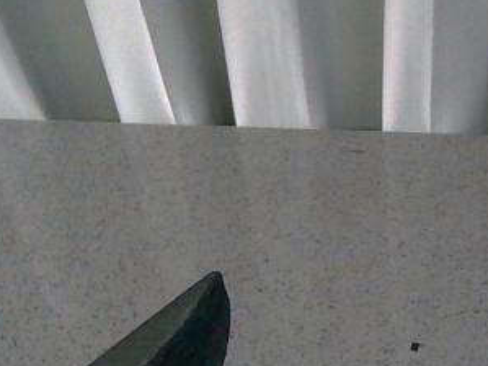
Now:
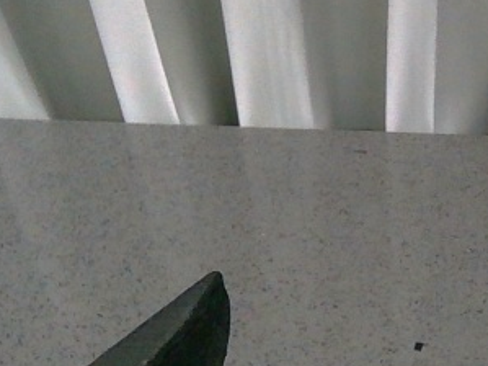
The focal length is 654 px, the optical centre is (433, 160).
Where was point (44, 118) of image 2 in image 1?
[40, 118]
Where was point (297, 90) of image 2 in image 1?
[294, 90]
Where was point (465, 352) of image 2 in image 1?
[462, 352]
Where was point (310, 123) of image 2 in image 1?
[307, 123]
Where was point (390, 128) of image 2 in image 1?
[387, 127]
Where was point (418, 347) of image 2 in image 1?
[414, 347]
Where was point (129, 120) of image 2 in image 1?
[125, 120]
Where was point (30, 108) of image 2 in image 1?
[25, 109]
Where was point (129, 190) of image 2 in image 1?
[125, 191]
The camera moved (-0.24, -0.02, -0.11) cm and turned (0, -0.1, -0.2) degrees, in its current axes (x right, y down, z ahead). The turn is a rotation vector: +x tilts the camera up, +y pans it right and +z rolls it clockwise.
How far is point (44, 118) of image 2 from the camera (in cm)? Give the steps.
Same point in image 1: (40, 118)
Lens distortion: small
Corrected for the turn = (40, 118) rotated by (0, 0.1, 0.2) degrees = (42, 117)
Disparity in x = 42 − 44 = -2 px, too small to triangulate
Estimated depth ≈ 68.1 cm
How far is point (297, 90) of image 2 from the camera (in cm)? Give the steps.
Same point in image 1: (294, 90)
Lens distortion: small
Corrected for the turn = (294, 90) rotated by (0, 0.1, 0.2) degrees = (295, 90)
Disparity in x = 295 − 297 = -2 px, too small to triangulate
Estimated depth ≈ 64.5 cm
